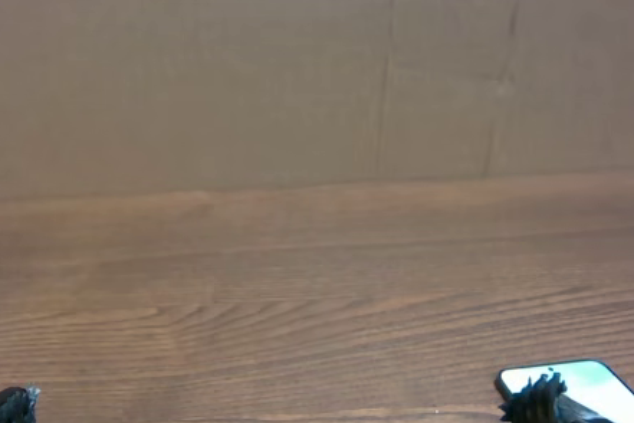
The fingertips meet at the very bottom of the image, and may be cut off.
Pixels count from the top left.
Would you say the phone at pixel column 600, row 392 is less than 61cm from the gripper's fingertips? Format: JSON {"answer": true}
